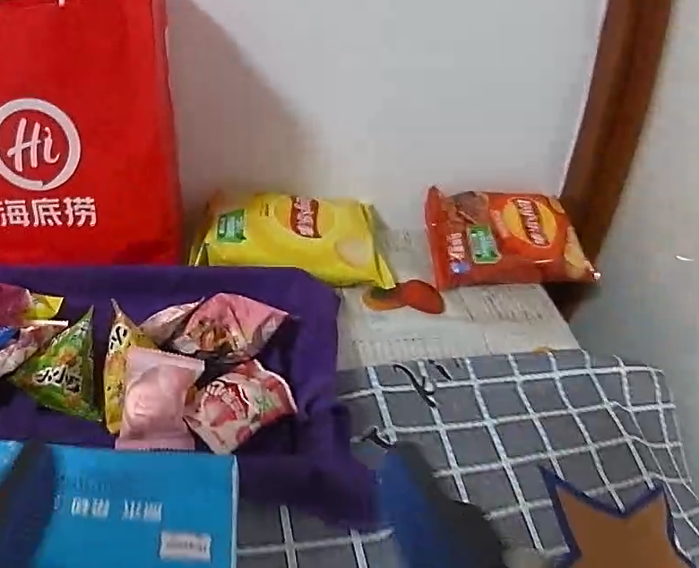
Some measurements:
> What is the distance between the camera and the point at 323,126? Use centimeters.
roughly 54.5 centimeters
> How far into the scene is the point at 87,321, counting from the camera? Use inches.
roughly 14.3 inches
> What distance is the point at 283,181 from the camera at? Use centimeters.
roughly 57.2 centimeters
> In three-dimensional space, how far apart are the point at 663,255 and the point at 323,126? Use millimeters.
roughly 389 millimeters
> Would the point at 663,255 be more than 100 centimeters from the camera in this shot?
no
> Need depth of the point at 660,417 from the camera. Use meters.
roughly 0.458 meters
